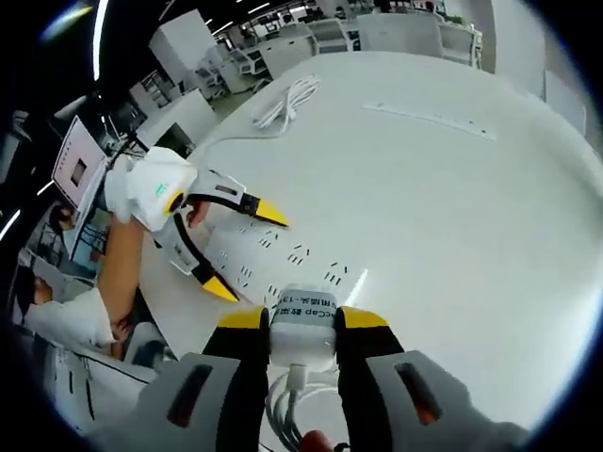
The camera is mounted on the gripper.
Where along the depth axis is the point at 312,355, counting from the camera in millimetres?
85

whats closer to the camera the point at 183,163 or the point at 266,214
point at 183,163

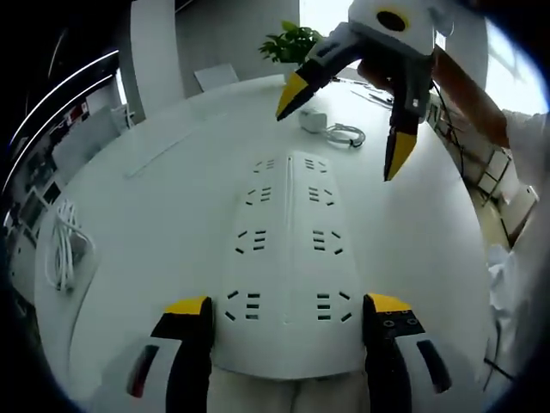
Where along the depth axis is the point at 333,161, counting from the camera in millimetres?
242

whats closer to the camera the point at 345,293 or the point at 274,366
point at 274,366

